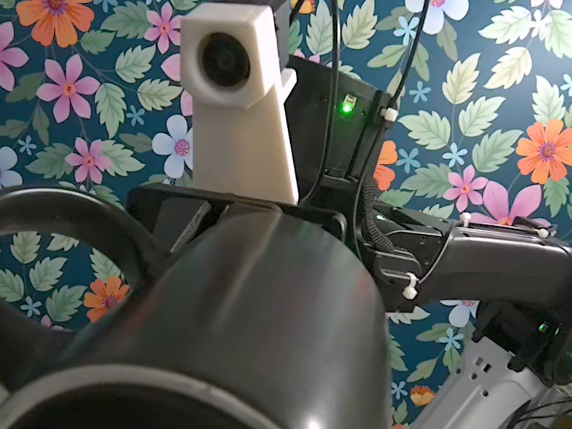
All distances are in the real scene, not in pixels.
d(the spot at pixel <55, 13>, the spot at pixel <280, 87>) ... 26.3 inches.
d(the spot at pixel <548, 47>, the spot at pixel <224, 114>) ... 27.3 inches.
d(the spot at pixel <373, 132>, the spot at pixel <149, 95>) ... 20.7 inches.
